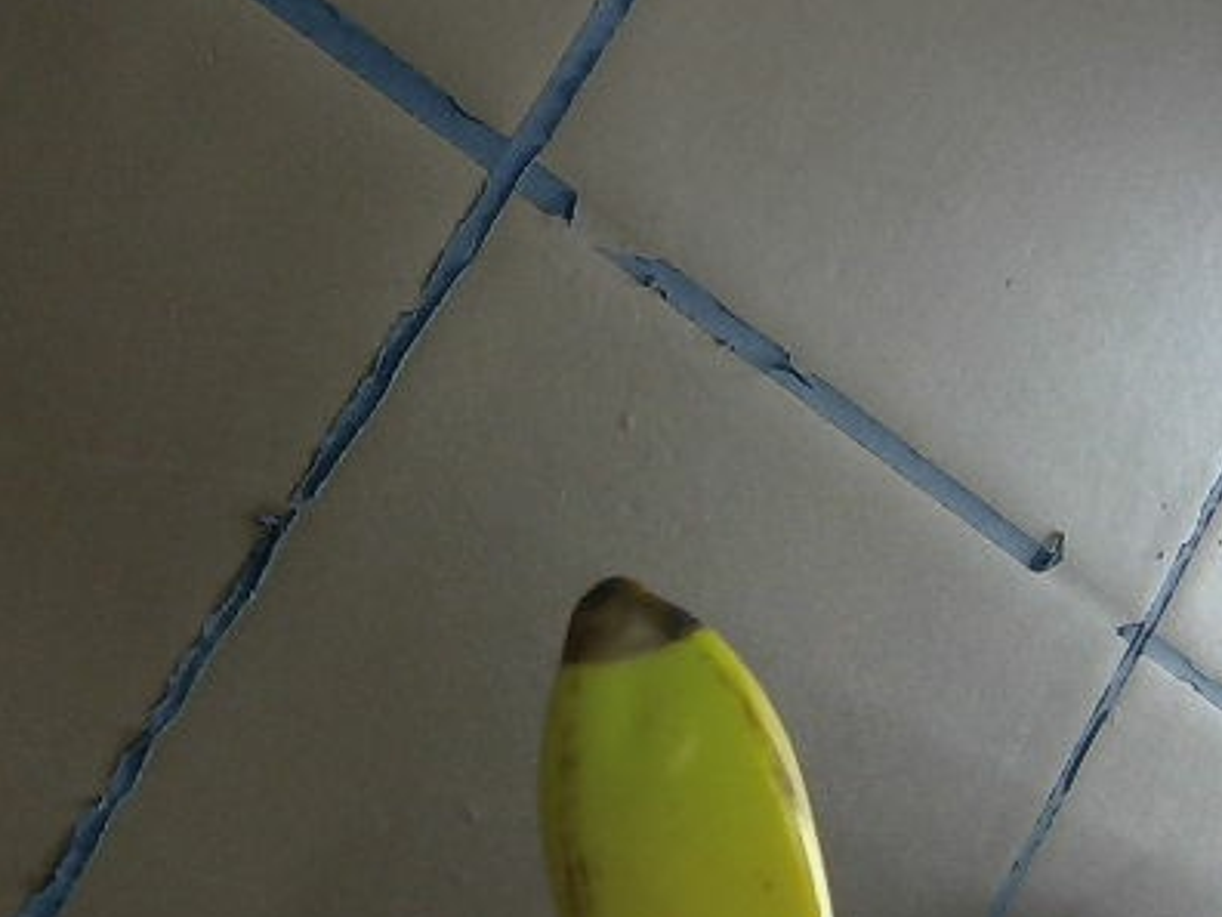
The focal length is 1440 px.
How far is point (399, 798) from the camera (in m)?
0.409
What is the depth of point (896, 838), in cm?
55.3
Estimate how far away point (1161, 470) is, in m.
0.607
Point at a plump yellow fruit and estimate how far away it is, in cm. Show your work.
Pixel: (689, 884)
Opposite edges: (544, 823), (800, 781)
Span in pixels = sqrt((800 - 544)^2 + (823 - 781)^2) = 259 px
Real span: about 3.0 cm
Distance from the camera = focal length * real span / span in pixels = 1440 * 3.0 / 259 = 16.7 cm
